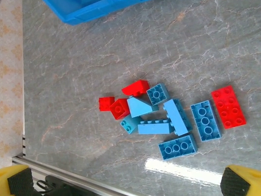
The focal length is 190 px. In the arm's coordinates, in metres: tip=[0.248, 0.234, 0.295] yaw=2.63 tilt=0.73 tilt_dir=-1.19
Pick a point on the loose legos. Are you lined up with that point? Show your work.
Loose legos: pixel (173, 118)
Going straight down, the gripper lands at: (218, 120)
Offset right in the picture ~ -0.071 m
Offset up in the picture ~ 0.002 m
Picture right, in the arm's axes = (cos(yaw), sin(yaw)) = (cos(2.63), sin(2.63)) = (-0.872, 0.490)
Picture up, in the arm's axes = (-sin(yaw), cos(yaw)) = (-0.490, -0.872)
Move = offset right * picture right + offset up * picture up = -0.071 * (-0.872, 0.490) + 0.002 * (-0.490, -0.872) = (0.061, -0.037) m
Target = tip + move = (0.248, 0.234) + (0.061, -0.037) = (0.309, 0.197) m
Length of the move = sqrt(0.061**2 + (-0.037)**2) = 0.071 m
Lined up (within 0.02 m)? 0.071 >= 0.02, so no
